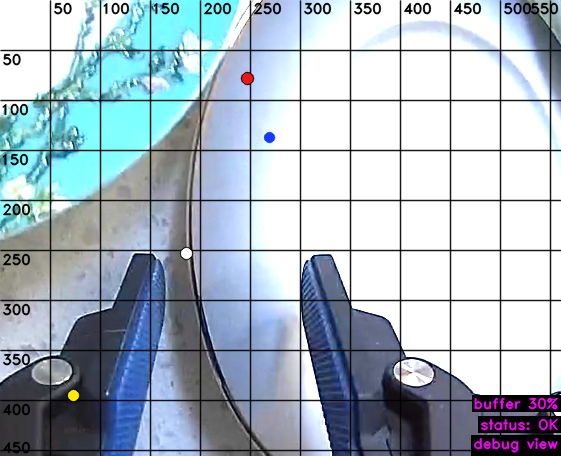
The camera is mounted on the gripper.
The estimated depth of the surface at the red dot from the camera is 0.125 m.
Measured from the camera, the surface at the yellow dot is 0.072 m away.
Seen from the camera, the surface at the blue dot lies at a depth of 0.128 m.
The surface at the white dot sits 0.127 m from the camera.
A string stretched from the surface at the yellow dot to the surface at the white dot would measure 0.058 m.
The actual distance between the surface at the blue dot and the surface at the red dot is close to 0.016 m.
